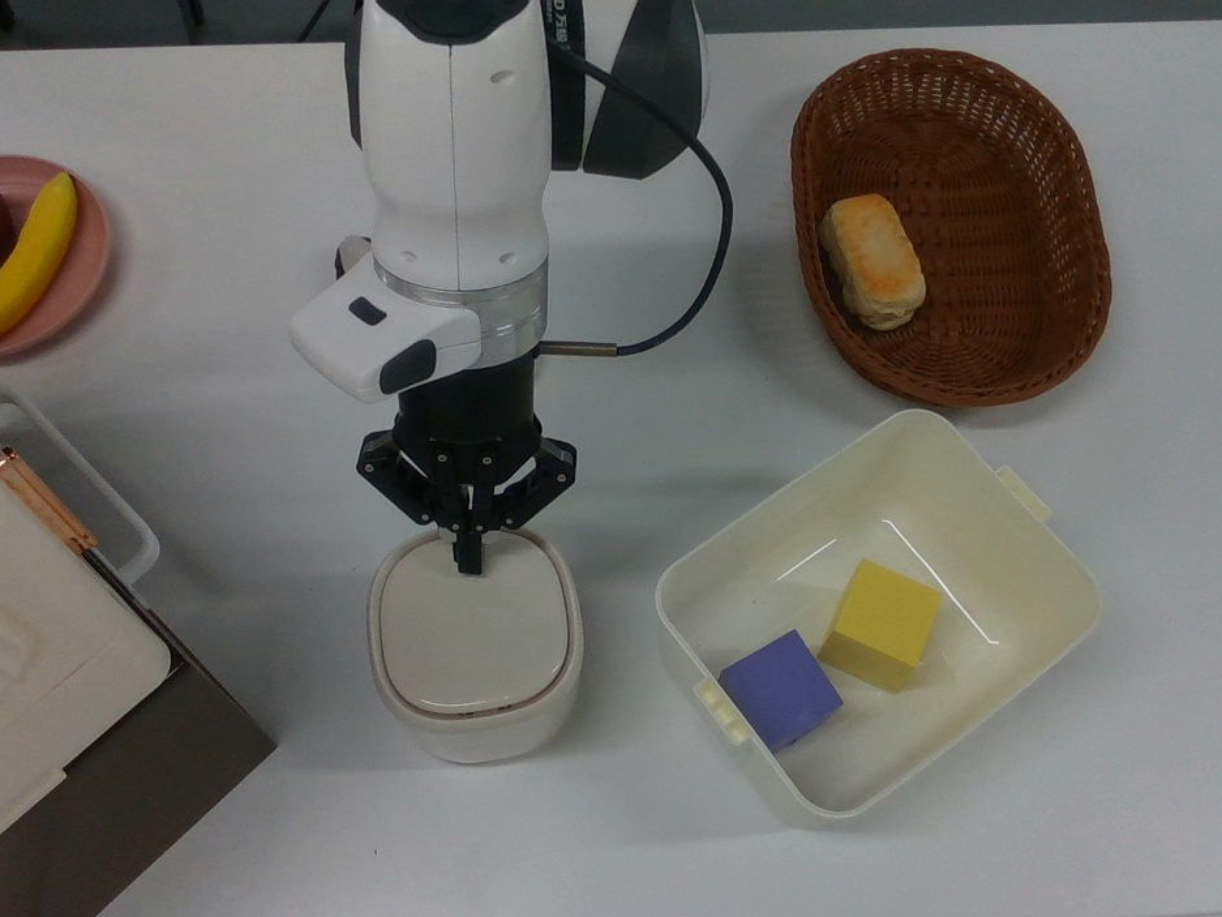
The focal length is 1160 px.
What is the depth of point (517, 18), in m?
0.485
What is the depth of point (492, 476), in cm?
65.6
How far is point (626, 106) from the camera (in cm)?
57.5
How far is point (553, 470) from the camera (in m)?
0.667
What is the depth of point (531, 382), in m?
0.627
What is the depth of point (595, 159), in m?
0.605
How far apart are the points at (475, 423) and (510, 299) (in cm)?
7.9
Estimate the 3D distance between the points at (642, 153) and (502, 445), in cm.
17.6
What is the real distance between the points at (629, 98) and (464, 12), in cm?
11.9
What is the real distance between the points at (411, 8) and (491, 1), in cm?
3.3
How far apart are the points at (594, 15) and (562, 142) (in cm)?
6.3
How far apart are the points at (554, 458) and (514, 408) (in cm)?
5.8
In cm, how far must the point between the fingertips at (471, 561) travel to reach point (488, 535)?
3.5
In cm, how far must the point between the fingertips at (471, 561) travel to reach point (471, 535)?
3.7
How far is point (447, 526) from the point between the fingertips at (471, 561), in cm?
4.6
